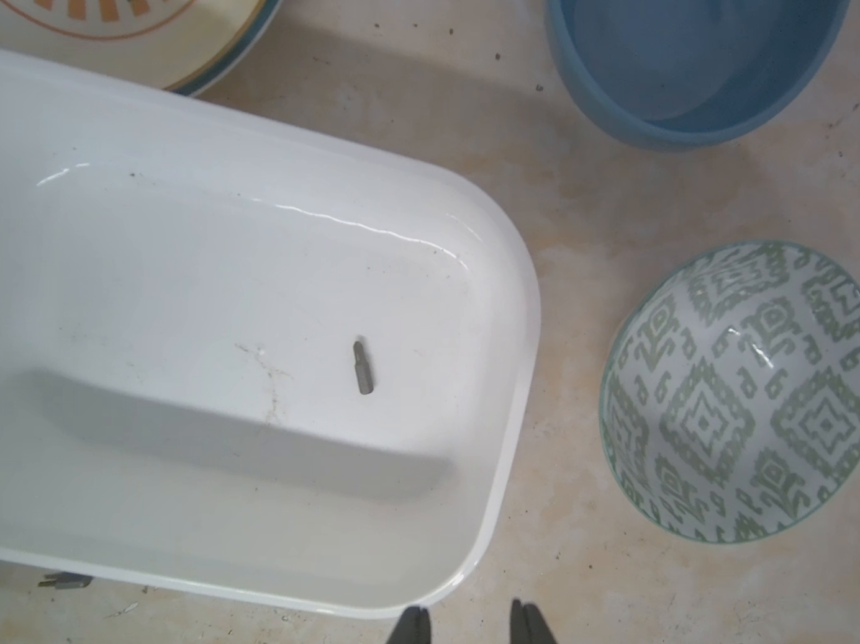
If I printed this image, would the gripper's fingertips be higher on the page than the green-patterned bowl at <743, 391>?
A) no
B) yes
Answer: A
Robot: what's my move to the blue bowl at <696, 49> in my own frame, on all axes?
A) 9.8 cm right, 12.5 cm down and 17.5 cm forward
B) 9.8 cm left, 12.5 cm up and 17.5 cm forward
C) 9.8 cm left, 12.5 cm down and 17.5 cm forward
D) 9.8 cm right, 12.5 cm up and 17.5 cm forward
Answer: D
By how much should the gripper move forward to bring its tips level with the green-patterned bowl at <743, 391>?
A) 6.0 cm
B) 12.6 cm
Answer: B
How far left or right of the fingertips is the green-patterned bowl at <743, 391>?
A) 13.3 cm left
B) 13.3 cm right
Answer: B
